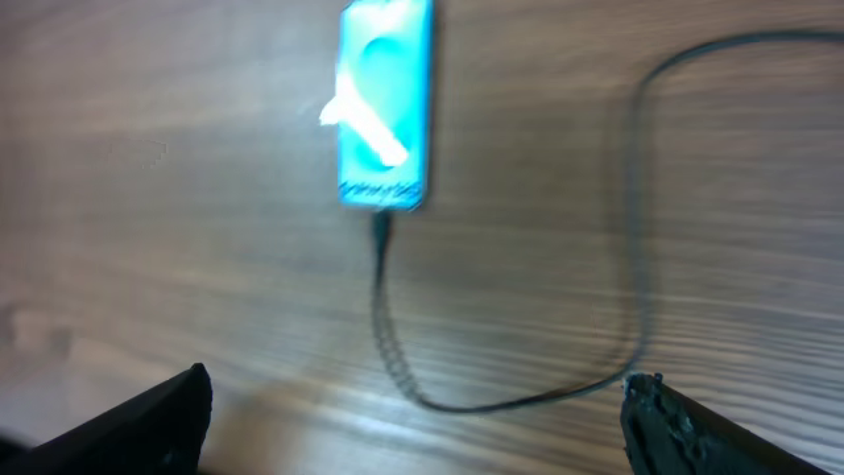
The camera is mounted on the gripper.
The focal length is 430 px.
### need to line up on the phone located at x=384, y=102, how much each way
Give it in mm.
left by 25 millimeters and up by 32 millimeters

### What forward advance puts the fingertips level with the phone located at x=384, y=102? Give it in mm.
about 245 millimeters

